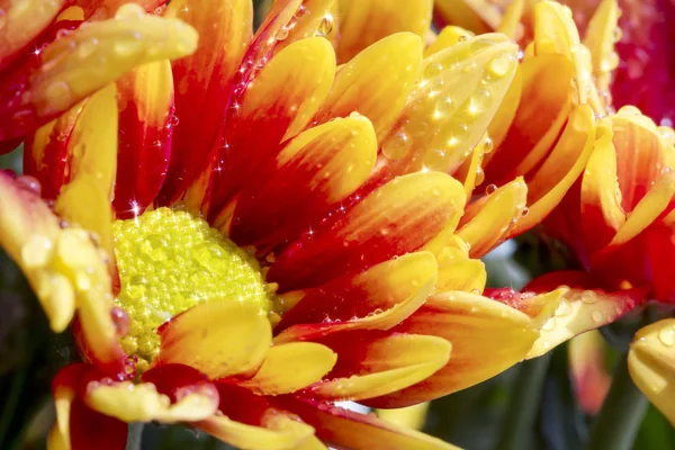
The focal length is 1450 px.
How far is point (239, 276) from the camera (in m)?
0.135
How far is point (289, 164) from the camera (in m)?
0.129
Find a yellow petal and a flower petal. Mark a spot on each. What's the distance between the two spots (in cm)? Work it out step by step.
Yellow petal: at (150, 403), depth ≈ 10.0 cm
Flower petal: at (371, 231), depth ≈ 12.5 cm
Gap across the image ≈ 2.0 cm
Depth gap = 12.5 - 10.0 = 2.5 cm
Straight-line distance = √(gap across the image² + depth gap²) = √(2.0² + 2.5²) = 3.2 cm
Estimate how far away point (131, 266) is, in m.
0.128
